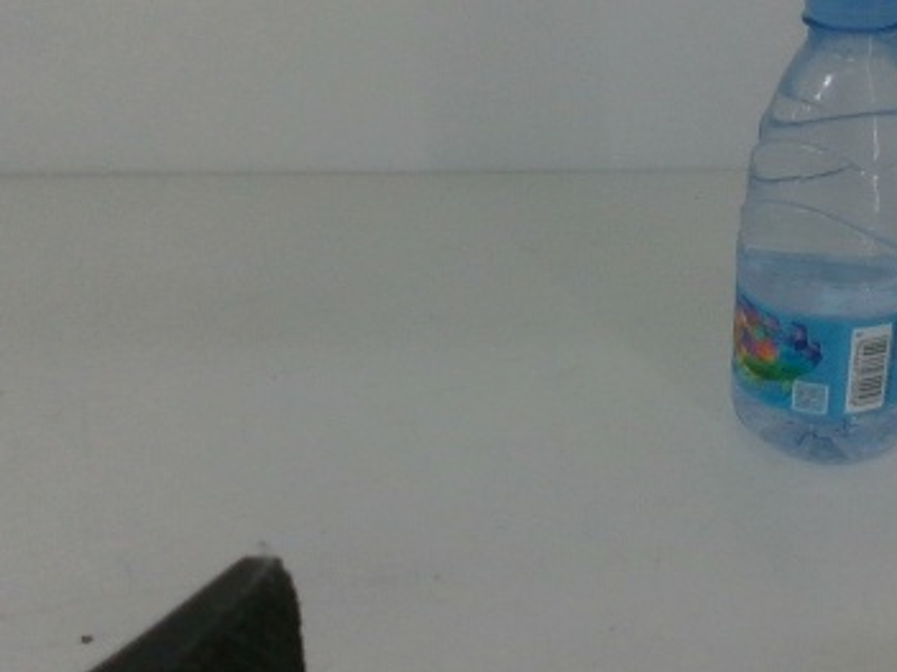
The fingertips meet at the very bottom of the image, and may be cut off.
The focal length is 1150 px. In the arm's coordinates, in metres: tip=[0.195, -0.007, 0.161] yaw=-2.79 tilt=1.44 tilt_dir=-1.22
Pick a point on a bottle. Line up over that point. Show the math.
Bottle: pixel (834, 249)
Where the gripper would land: below the picture
Gap right in the picture ≈ 0.068 m
Gap up in the picture ≈ 0.241 m
Picture right, in the arm's axes = (cos(yaw), sin(yaw)) = (cos(-2.79), sin(-2.79)) = (-0.939, -0.344)
Picture up, in the arm's axes = (-sin(yaw), cos(yaw)) = (0.344, -0.939)
Move = gap right × picture right + gap up × picture up = 0.068 × (-0.939, -0.344) + 0.241 × (0.344, -0.939) = (0.019, -0.250) m
Target = tip + move = (0.195, -0.007) + (0.019, -0.250) = (0.214, -0.257) m
Length of the move = √(0.019² + (-0.250)²) = 0.251 m
Already lined up (within 0.02 m)? 0.251 ≥ 0.02, so no
